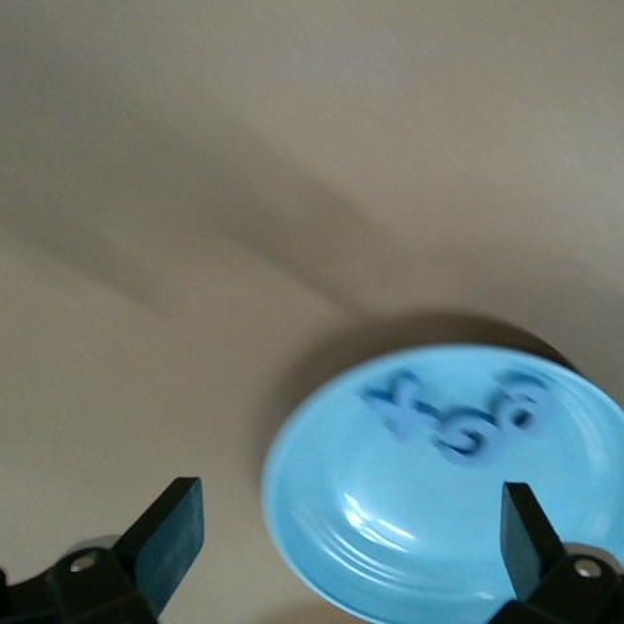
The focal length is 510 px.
Based on the wrist camera, what up or down move of the end effector aligns it with the blue plate at pixel column 394, row 520?

Down 69 millimeters.

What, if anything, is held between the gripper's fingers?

The gripper does not appear to be holding anything, as its fingers are open.

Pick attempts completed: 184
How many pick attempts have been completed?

A total of 184 pick attempts have been completed.

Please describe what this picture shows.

The picture shows a light blue plate holding small blue letter- or number-shaped pieces on a plain beige surface, with two dark gripper fingers at the lower edge and soft shadows across the surface.

The blue plate at pixel column 394, row 520, relative to the gripper: left side or right side?

Right.

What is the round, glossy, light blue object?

It is a shallow plate or dish.

